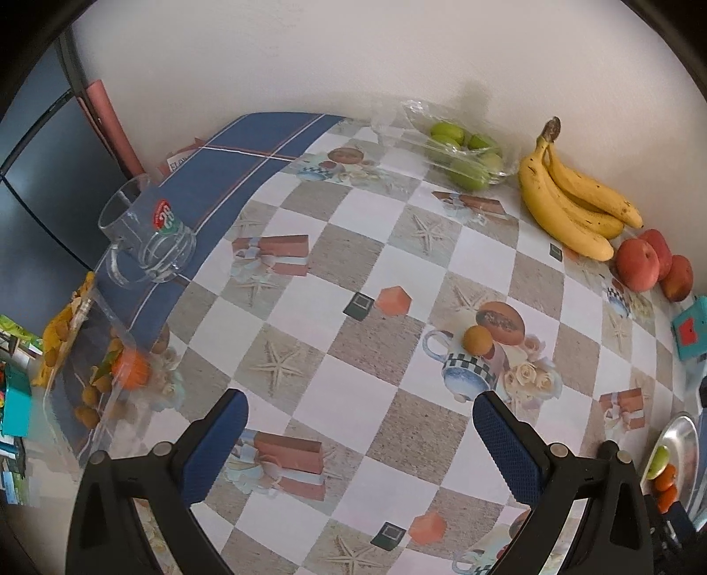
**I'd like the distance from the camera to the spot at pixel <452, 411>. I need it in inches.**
It's 8.0 inches away.

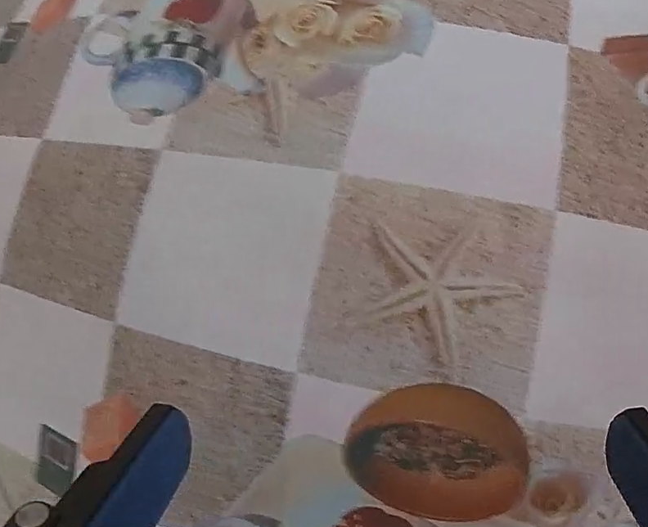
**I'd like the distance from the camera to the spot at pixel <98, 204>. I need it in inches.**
It's 6.8 inches away.

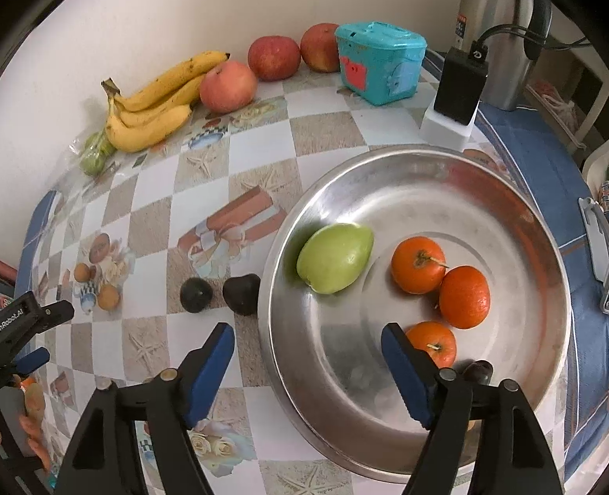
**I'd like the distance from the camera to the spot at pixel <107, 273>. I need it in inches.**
It's 8.2 inches away.

